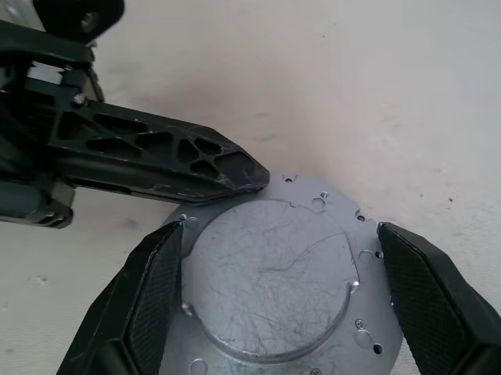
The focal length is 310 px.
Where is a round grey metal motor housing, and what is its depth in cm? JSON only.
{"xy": [286, 291], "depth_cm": 9.0}
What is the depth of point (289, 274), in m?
0.09
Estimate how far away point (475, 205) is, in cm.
15.3
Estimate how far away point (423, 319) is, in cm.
7.4
